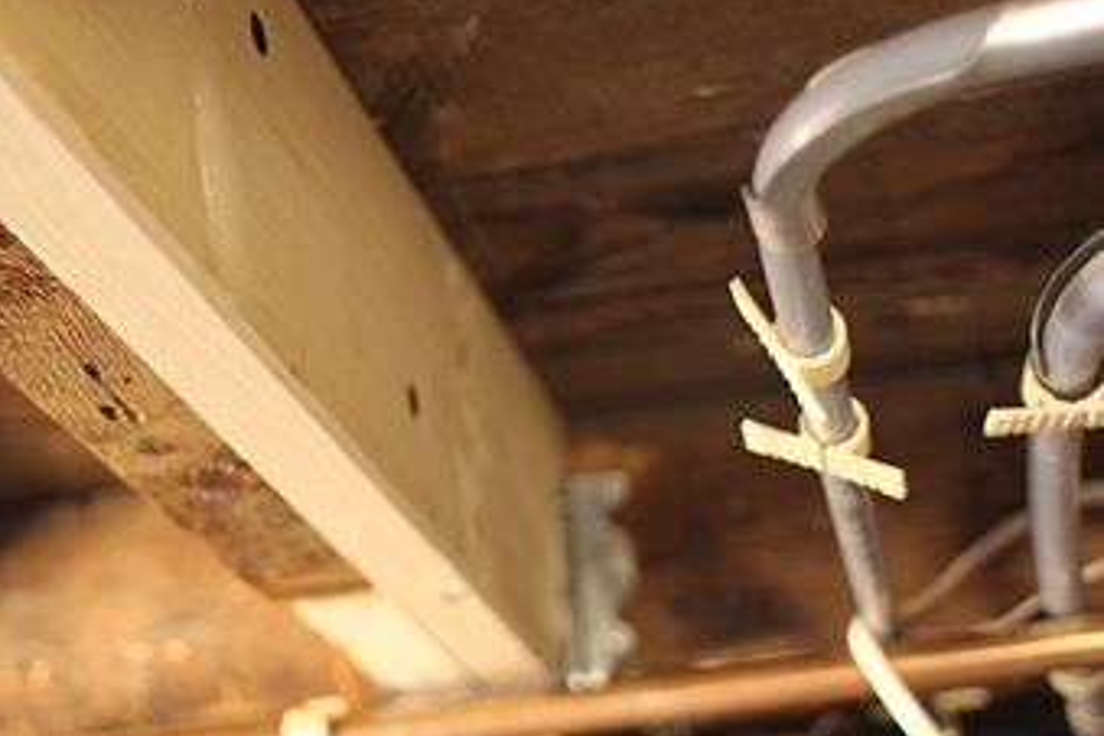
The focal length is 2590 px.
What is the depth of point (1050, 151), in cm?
120.5
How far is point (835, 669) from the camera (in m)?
1.240
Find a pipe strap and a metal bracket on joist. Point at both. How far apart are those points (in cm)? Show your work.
Pipe strap: at (828, 454), depth ≈ 111.4 cm
Metal bracket on joist: at (597, 578), depth ≈ 138.8 cm
Gap in the image plane ≈ 10.5 cm
Depth gap = 138.8 − 111.4 = 27.4 cm
Straight-line distance = √(gap in the image plane² + depth gap²) = √(10.5² + 27.4²) = 29.3 cm
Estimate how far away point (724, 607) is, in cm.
137.6
